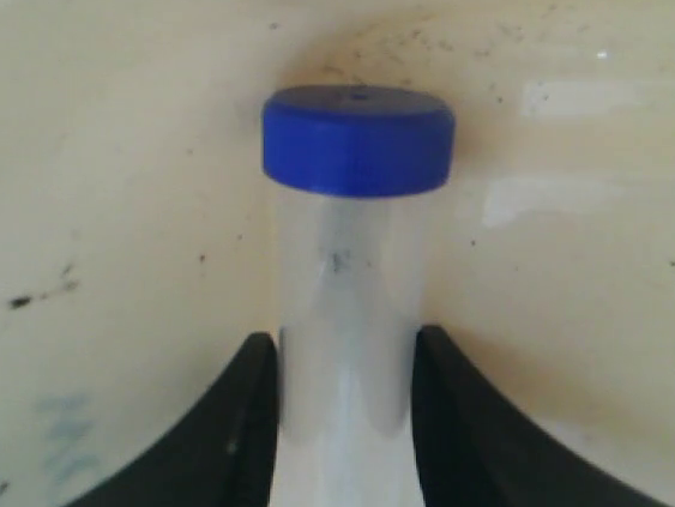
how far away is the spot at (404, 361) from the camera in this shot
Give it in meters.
0.110 meters
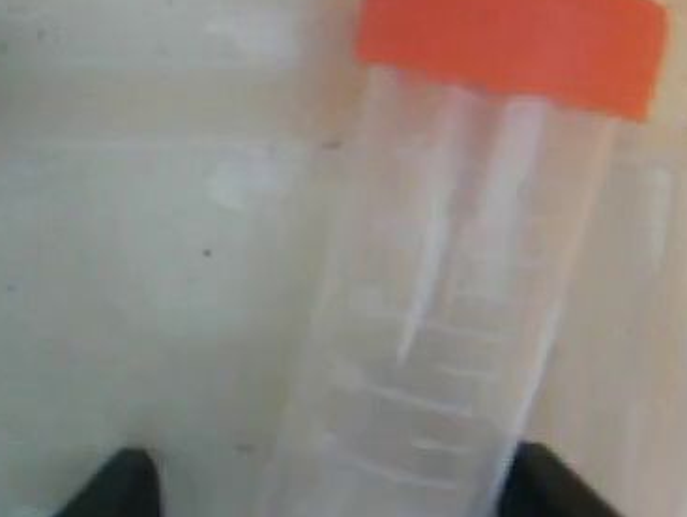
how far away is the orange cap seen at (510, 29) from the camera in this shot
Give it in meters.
0.100 meters
